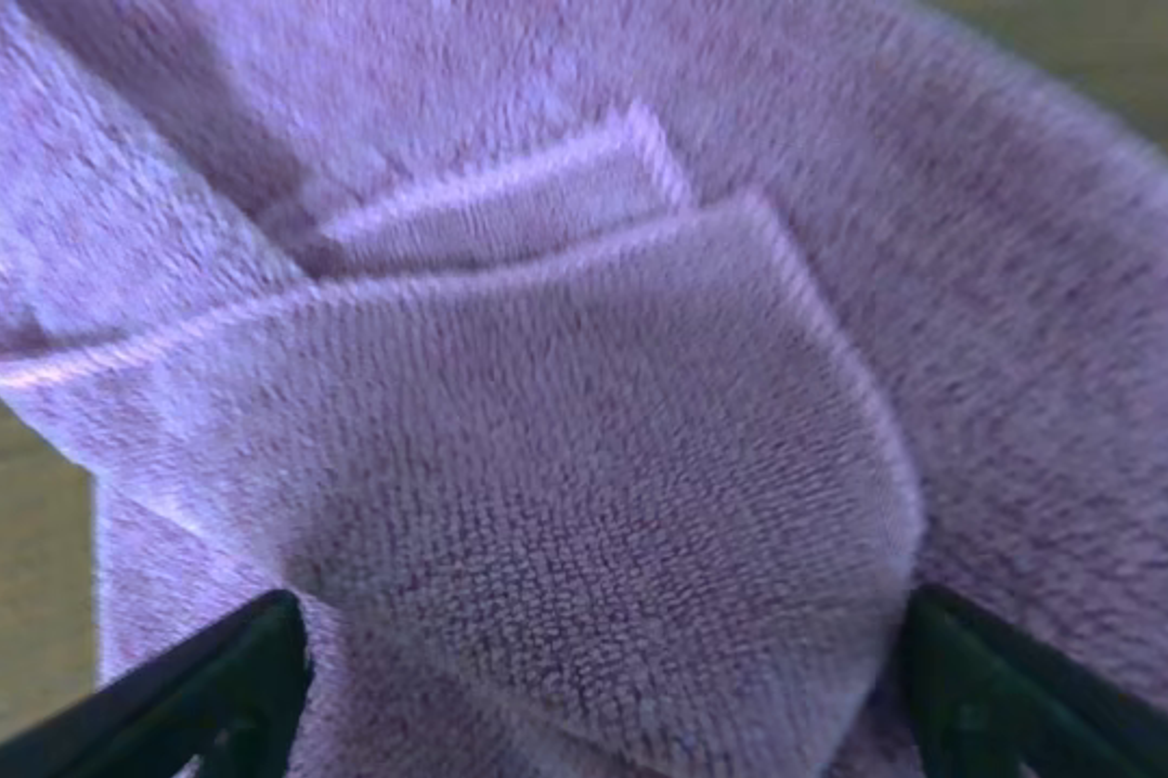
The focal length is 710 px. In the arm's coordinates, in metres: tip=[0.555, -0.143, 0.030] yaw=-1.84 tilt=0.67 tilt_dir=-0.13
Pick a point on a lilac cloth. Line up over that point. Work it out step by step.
Lilac cloth: pixel (417, 334)
Spot straight below the gripper: (590, 645)
Gap right in the image ≈ -0.027 m
Gap up in the image ≈ 0.044 m
Image right, in the arm's axes = (cos(yaw), sin(yaw)) = (cos(-1.84), sin(-1.84)) = (-0.266, -0.964)
Image up, in the arm's axes = (-sin(yaw), cos(yaw)) = (0.964, -0.266)
Move = gap right * image right + gap up * image up = -0.027 * (-0.266, -0.964) + 0.044 * (0.964, -0.266) = (0.050, 0.014) m
Target = tip + move = (0.555, -0.143) + (0.050, 0.014) = (0.605, -0.129) m
Length of the move = sqrt(0.050^2 + 0.014^2) = 0.052 m
Lined up to begin with (within 0.02 m)? 0.052 >= 0.02, so no
